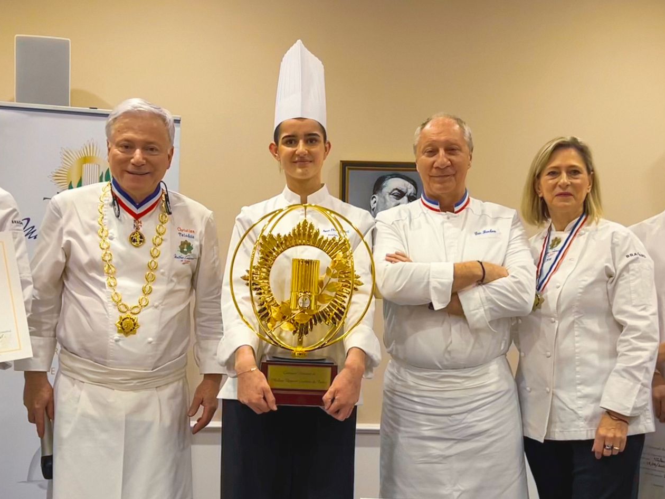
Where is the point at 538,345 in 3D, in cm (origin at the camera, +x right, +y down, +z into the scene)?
(66, 31, 192)

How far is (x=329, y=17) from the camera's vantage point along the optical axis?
3242mm

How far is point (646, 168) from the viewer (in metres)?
3.35

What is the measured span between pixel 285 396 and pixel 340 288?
33cm

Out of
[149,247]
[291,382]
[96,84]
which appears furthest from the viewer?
[96,84]

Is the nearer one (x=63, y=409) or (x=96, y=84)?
(x=63, y=409)

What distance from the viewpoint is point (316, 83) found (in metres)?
1.91

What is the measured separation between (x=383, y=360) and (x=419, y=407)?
1305 millimetres

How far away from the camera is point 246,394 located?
1.54m

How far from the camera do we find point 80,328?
1.79 metres

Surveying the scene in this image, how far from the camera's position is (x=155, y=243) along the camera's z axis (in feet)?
6.17

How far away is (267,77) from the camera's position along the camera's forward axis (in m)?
3.23

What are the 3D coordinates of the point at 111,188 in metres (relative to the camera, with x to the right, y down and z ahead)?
(-0.71, -0.19, 1.90)

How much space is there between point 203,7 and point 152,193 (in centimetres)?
170

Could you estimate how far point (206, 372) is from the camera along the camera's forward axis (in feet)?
6.42

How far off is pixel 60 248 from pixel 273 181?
1540 millimetres

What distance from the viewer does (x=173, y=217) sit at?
195 centimetres

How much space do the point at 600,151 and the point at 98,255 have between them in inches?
108

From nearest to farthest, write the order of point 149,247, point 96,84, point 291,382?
point 291,382
point 149,247
point 96,84

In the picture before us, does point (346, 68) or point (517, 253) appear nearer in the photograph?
point (517, 253)

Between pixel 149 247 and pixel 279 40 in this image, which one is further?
pixel 279 40

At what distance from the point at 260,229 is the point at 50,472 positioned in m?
0.97

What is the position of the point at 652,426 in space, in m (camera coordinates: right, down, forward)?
(0.97, 0.54, 1.82)
